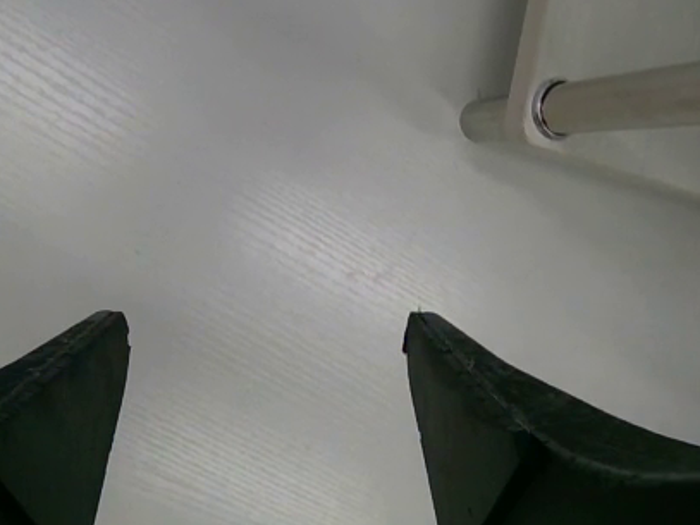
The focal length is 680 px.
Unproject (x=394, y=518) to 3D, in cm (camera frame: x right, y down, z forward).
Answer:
(2.6, 15.3, 40.7)

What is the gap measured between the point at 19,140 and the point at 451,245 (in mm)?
240

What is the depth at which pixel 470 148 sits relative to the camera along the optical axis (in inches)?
15.77

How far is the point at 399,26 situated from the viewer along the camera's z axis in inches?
14.63

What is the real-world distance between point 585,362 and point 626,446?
0.40 meters

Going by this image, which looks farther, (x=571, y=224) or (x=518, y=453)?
(x=571, y=224)

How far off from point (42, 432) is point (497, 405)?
0.215ft

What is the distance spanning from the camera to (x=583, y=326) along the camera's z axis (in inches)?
17.80

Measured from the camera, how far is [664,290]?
0.48 metres

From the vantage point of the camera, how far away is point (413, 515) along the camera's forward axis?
0.41m

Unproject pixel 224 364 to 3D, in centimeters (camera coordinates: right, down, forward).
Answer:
(-6.6, 5.3, 35.1)

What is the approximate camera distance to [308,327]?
369mm

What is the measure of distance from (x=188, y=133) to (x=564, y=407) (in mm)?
274

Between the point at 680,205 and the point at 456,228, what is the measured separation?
0.589ft

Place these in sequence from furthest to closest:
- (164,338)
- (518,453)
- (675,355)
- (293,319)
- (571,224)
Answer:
(675,355), (571,224), (293,319), (164,338), (518,453)

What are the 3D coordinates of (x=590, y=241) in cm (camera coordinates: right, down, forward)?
(15.4, -1.4, 44.7)

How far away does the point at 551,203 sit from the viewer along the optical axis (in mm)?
430

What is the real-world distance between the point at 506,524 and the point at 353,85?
0.31 metres

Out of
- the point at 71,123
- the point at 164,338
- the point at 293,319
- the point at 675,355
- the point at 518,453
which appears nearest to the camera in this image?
the point at 518,453

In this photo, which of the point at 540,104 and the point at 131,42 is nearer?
the point at 131,42

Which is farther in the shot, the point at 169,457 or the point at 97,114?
the point at 169,457

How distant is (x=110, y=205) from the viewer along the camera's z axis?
1.039 feet

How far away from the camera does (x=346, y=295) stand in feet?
1.24
